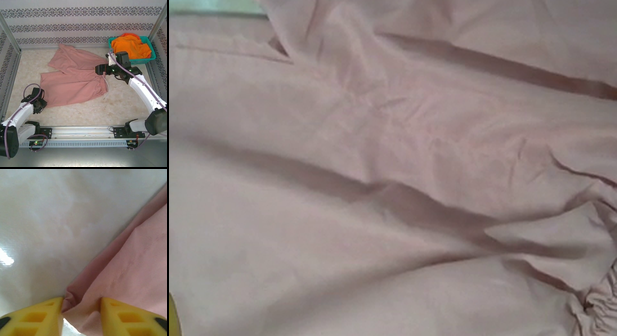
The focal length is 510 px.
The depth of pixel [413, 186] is 357 mm.
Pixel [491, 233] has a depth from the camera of 325 mm.
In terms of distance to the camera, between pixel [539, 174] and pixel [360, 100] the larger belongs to pixel [360, 100].
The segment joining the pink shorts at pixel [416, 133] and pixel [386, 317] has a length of 128 mm.
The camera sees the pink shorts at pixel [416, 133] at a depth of 369 mm.
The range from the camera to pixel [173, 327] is 96 mm.
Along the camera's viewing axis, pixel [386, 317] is 338 mm out.
